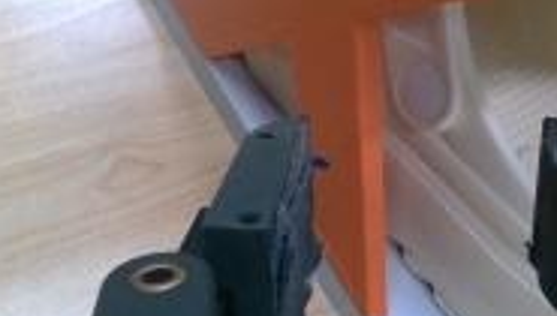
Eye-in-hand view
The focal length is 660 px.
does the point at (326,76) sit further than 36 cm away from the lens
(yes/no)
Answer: no
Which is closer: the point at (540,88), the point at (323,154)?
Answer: the point at (323,154)
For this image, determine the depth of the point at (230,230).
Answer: around 7.7 cm
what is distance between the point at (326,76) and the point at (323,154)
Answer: around 2.4 cm
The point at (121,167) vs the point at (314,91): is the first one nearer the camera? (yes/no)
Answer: no
